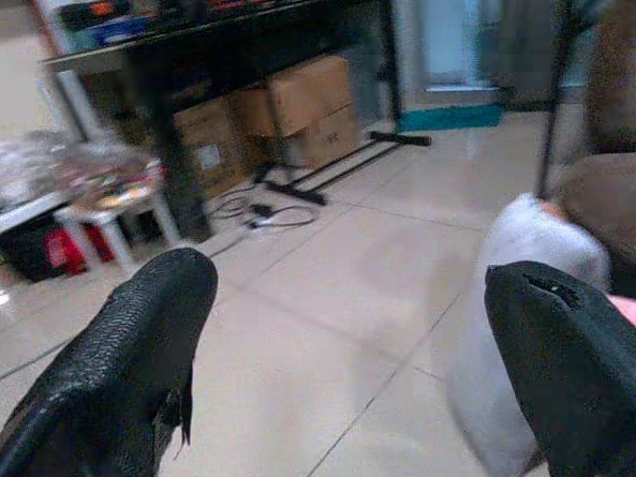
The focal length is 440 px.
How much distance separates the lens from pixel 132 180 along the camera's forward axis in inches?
53.56

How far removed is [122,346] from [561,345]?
7.0 centimetres

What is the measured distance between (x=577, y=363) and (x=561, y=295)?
1.2cm

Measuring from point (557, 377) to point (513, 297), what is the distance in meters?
0.018

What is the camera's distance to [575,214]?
2.191ft

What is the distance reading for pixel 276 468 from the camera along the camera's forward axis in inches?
30.96

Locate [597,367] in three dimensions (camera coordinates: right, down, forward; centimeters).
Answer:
(4.2, 1.9, 6.6)

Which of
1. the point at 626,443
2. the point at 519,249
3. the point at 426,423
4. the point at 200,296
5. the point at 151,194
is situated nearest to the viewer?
the point at 626,443

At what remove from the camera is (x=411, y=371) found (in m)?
0.910

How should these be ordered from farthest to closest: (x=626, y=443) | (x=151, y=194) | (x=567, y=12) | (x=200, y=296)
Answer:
(x=151, y=194) > (x=567, y=12) > (x=200, y=296) > (x=626, y=443)

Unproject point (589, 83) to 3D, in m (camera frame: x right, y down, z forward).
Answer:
(0.455, -0.261, 0.740)

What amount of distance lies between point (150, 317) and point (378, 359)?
3.046 feet

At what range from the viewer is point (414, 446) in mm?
773

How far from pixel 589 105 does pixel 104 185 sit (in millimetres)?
1241

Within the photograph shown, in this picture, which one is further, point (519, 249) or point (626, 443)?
point (519, 249)

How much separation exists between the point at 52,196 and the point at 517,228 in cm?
148.1

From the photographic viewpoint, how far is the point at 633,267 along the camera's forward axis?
1.840 ft

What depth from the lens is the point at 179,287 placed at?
0.081 meters

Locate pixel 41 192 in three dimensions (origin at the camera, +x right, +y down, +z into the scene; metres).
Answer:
(-0.959, -0.160, 1.511)

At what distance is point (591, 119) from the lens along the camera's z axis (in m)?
0.755

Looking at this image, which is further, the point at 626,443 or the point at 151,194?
the point at 151,194

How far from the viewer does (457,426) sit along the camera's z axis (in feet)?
2.578
